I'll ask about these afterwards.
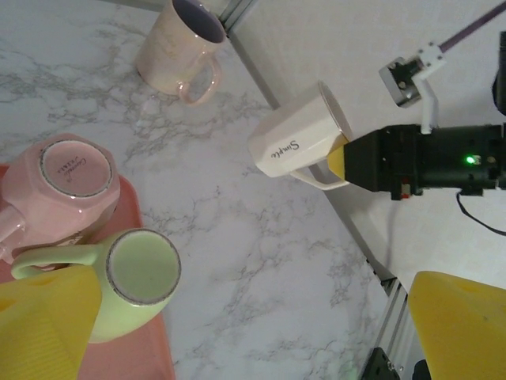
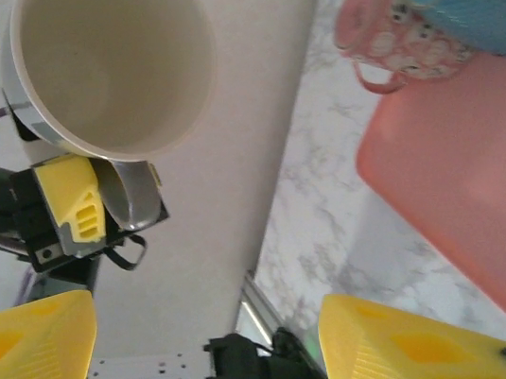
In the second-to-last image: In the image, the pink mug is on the left.
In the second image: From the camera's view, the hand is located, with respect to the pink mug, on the left.
